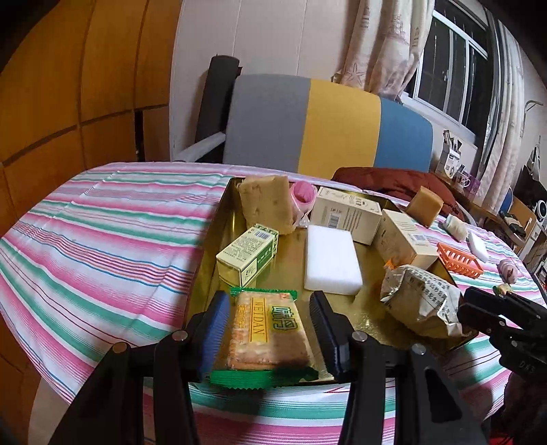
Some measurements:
**Question:** Using depth, how far is the pouch seen at <421, 301> from the green-edged WEIDAN cracker packet seen at <269, 331>? Answer in m.
**Answer:** 0.132 meters

**Question:** Measure the gold tray seen at <291, 264> to point <403, 182>, straight line. Answer in m.
**Answer:** 0.510 meters

**Question:** Give the depth of the pouch seen at <421, 301> relative to the camera. Answer in m.
**Answer:** 0.140 meters

**Question:** How much farther than the green-edged WEIDAN cracker packet seen at <269, 331> is point <403, 182> from the camera? Answer in m.
**Answer:** 0.398 meters

**Question:** What's the distance to point <443, 249> from the camera position? Answer in m.
**Answer:** 0.283 meters

**Question:** Looking at this photo, is point <135, 253> or point <179, 354> farther from where the picture was taken?
**Answer:** Point <135, 253>

